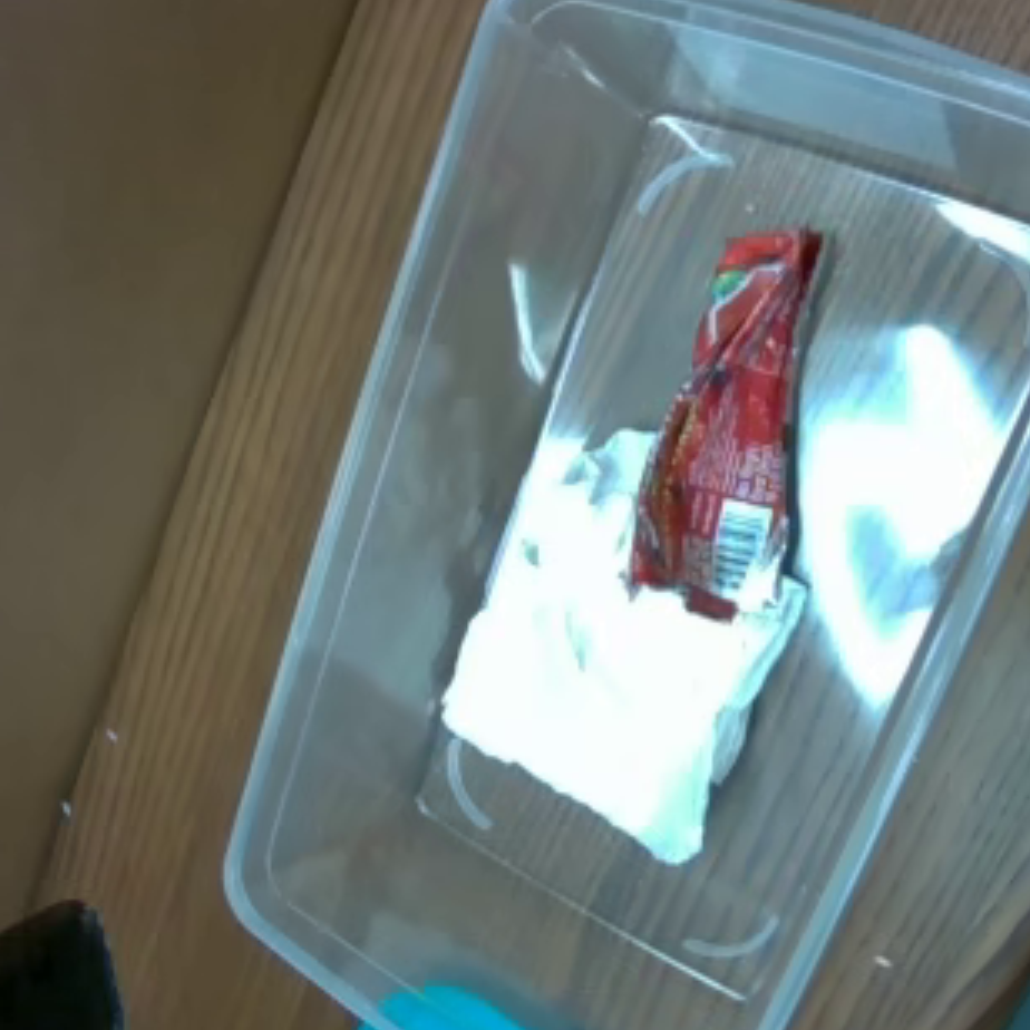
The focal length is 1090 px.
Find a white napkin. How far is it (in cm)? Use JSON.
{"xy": [606, 683], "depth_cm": 40.3}
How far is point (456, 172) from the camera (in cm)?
31.1
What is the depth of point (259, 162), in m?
0.43
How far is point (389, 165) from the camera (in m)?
0.43
